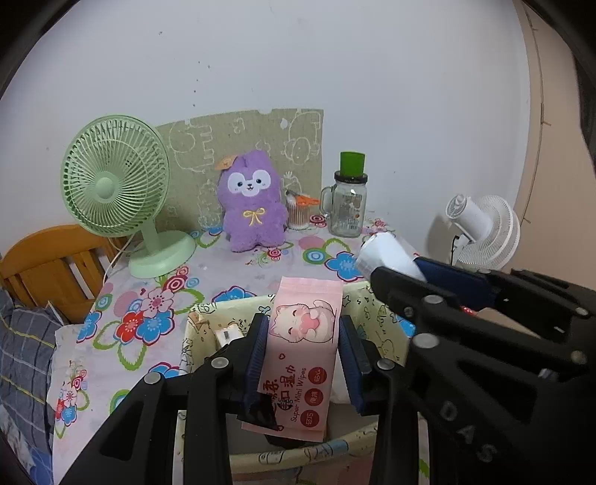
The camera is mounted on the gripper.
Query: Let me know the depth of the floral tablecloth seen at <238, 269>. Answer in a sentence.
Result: Along the camera's viewing axis, the floral tablecloth seen at <238, 269> is 423 mm out.
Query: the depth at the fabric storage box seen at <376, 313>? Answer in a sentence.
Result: The range from the camera to the fabric storage box seen at <376, 313> is 222 mm.
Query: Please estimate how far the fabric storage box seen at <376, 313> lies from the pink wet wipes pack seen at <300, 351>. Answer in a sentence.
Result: The 3D distance between the fabric storage box seen at <376, 313> and the pink wet wipes pack seen at <300, 351> comes to 139 mm.
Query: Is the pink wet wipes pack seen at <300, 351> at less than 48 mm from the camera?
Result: no
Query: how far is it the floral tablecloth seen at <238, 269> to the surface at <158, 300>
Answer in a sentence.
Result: Measured point to point, the floral tablecloth seen at <238, 269> and the surface at <158, 300> are 165 mm apart.
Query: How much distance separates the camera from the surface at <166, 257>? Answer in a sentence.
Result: From the look of it, the surface at <166, 257> is 417 mm from the camera.
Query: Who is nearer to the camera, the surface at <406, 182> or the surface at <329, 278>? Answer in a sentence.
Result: Of the surface at <406, 182> and the surface at <329, 278>, the one in front from the camera's view is the surface at <329, 278>.
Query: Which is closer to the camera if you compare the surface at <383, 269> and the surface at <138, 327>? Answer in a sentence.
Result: Comparing the surface at <383, 269> and the surface at <138, 327>, the smaller distance from the camera belongs to the surface at <383, 269>.
